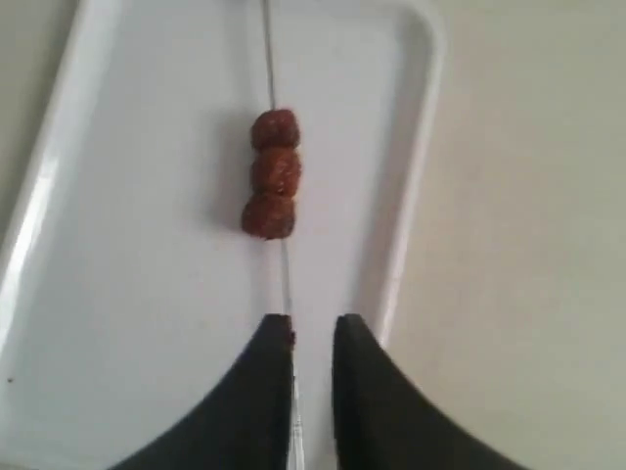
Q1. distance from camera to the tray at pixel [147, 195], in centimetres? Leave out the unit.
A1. 26.0

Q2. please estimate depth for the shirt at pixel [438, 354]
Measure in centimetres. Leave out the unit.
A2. Not in view

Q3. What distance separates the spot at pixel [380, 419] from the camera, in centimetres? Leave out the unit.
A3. 7.3

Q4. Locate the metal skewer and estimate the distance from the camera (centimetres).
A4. [268, 49], 27.3 cm

